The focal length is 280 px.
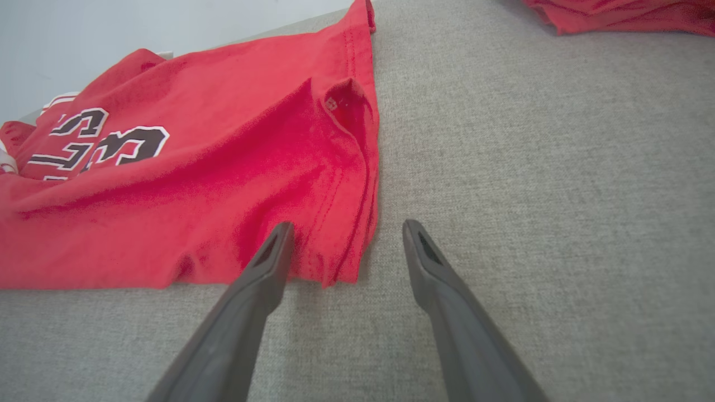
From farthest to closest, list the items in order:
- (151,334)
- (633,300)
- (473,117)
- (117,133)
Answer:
(117,133) > (473,117) > (151,334) > (633,300)

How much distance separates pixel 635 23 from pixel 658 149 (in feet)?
0.342

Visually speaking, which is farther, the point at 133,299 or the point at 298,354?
the point at 133,299

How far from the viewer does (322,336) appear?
0.344 feet

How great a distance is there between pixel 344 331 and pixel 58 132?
0.963ft

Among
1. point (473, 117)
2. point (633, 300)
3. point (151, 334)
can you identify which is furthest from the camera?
point (473, 117)

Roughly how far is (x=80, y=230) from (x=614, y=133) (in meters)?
0.294

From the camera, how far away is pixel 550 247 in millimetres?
103

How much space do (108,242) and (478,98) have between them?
0.742ft

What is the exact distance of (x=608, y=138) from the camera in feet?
0.400

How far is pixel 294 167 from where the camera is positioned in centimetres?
14.9

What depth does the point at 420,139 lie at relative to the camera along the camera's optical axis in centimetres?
14.4

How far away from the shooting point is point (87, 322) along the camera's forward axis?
13.2 centimetres

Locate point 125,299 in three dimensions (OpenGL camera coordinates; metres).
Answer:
(-0.120, -0.040, -0.137)

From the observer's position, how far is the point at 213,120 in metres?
0.191

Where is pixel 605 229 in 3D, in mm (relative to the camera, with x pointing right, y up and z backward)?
(94, -3, -102)

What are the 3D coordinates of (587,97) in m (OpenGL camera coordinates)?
(0.118, 0.064, -0.137)

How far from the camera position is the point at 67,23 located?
467 mm

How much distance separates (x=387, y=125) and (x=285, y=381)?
0.439ft

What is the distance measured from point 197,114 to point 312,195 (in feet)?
0.429

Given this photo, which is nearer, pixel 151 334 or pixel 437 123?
pixel 151 334

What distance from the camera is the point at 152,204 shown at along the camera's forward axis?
15.6 centimetres
